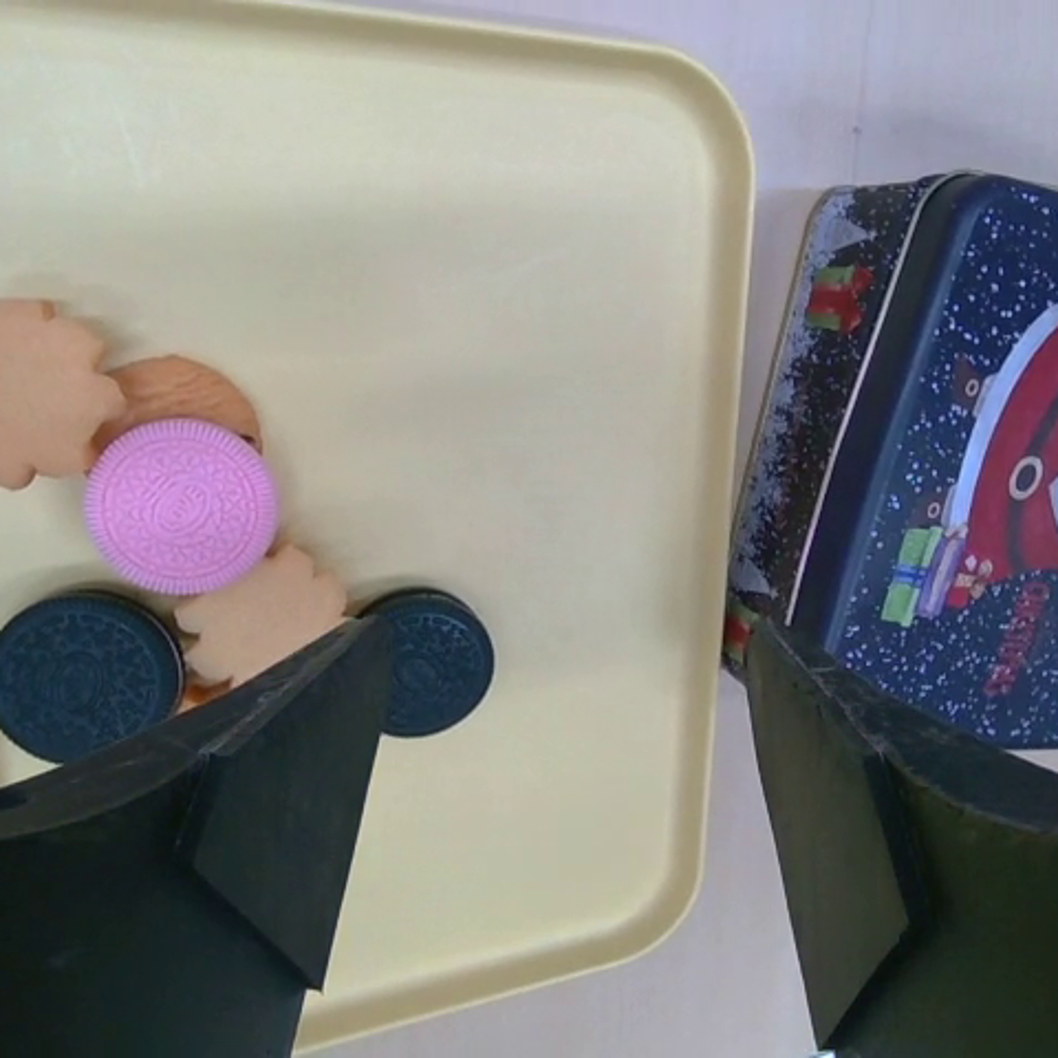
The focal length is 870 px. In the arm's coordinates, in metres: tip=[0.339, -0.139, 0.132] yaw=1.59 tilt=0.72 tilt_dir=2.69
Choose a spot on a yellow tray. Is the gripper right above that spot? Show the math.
Yellow tray: at (505, 265)
Spot straight below the gripper: (432, 499)
Offset right in the image: about 0.023 m
Offset up in the image: about 0.067 m
Image right, in the arm's axes = (cos(yaw), sin(yaw)) = (cos(1.59), sin(1.59)) = (-0.019, 1.000)
Image up, in the arm's axes = (-sin(yaw), cos(yaw)) = (-1.000, -0.019)
Move = offset right * image right + offset up * image up = 0.023 * (-0.019, 1.000) + 0.067 * (-1.000, -0.019) = (-0.067, 0.022) m
Goal = tip + move = (0.339, -0.139) + (-0.067, 0.022) = (0.272, -0.117) m
Distance to move = sqrt((-0.067)^2 + 0.022^2) = 0.071 m
Lined up (within 0.02 m)? 0.071 >= 0.02, so no
